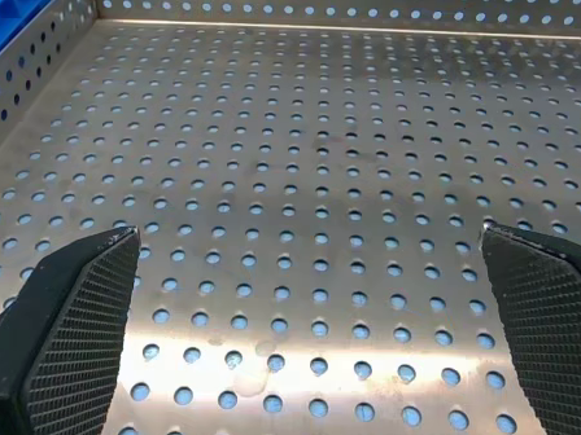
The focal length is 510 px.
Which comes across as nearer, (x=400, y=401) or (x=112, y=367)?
(x=112, y=367)

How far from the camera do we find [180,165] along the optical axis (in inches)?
11.14

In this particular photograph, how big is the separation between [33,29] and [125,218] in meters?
0.159

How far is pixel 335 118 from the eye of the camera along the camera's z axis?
12.60 inches

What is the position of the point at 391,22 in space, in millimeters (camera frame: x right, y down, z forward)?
(81, -158, 412)

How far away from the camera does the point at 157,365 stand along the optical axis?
0.646 feet

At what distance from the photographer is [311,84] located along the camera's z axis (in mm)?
348

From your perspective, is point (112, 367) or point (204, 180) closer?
point (112, 367)

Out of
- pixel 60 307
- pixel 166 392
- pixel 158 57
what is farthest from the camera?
pixel 158 57

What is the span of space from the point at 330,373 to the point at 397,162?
0.136 m

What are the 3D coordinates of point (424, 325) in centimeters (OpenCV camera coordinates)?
(5.4, 4.3, 21.5)

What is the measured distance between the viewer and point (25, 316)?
0.213ft

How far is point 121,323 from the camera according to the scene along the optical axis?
9.2cm

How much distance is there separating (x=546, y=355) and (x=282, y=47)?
1.113 feet

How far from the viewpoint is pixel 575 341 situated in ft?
0.260

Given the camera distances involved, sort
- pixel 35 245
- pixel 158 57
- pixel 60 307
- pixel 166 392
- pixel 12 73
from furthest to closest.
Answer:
pixel 158 57 → pixel 12 73 → pixel 35 245 → pixel 166 392 → pixel 60 307

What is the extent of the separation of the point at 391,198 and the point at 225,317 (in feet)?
0.358

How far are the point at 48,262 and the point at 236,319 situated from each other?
0.468 ft

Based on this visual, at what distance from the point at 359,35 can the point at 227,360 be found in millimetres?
299

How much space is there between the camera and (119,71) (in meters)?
0.353

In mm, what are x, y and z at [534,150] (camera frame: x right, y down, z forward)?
(141, -39, 306)

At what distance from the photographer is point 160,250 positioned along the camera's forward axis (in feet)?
0.783

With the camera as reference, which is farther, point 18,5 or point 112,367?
point 18,5
